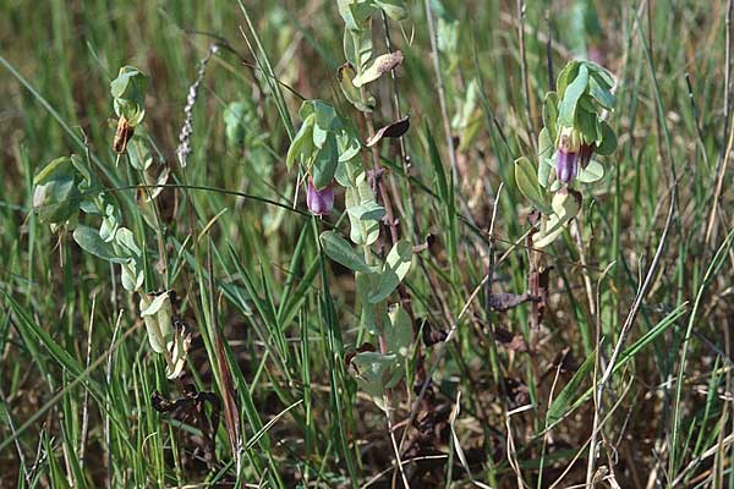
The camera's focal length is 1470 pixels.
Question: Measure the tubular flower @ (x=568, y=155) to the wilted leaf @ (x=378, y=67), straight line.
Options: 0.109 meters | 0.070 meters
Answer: 0.070 meters

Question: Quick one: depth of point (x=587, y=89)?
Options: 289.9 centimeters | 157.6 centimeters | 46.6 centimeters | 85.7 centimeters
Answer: 46.6 centimeters

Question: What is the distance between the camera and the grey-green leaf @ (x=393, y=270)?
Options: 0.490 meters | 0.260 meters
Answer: 0.490 meters

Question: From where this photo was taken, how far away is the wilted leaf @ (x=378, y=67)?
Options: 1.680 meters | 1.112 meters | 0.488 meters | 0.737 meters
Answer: 0.488 meters

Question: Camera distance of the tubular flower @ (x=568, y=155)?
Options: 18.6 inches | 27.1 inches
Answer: 18.6 inches

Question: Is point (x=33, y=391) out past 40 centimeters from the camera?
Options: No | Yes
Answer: Yes

